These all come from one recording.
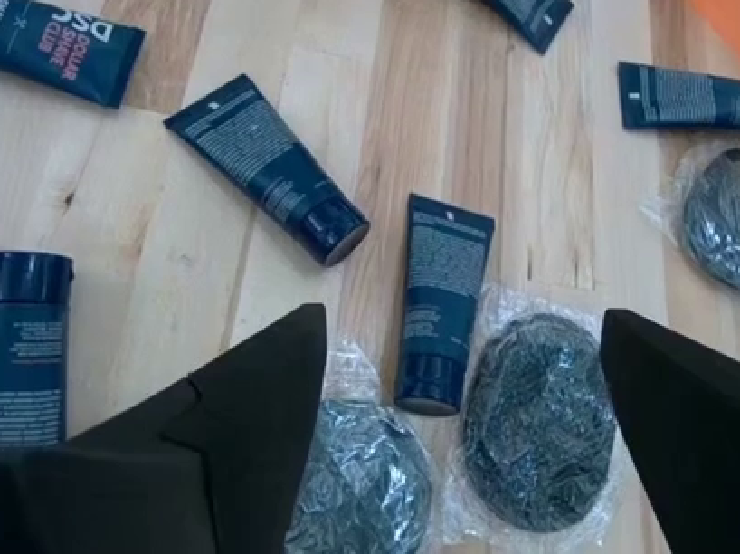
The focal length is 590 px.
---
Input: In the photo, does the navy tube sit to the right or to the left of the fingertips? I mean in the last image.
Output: Left.
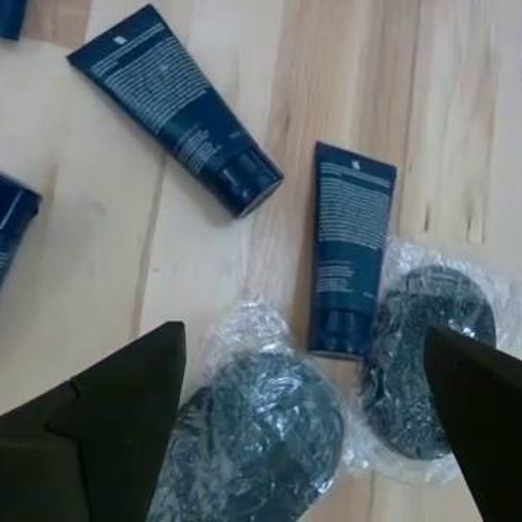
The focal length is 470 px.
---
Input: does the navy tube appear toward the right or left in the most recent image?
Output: Right.
